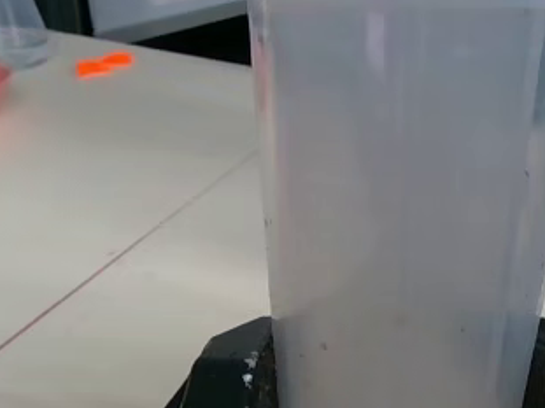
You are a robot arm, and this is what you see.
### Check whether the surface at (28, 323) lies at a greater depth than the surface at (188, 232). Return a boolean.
False

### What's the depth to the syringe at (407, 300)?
75mm.

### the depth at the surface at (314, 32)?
73mm.

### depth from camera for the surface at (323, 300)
79mm.

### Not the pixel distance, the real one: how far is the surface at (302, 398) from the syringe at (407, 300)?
21mm.

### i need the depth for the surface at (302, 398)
86mm.

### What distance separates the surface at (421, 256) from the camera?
74mm.

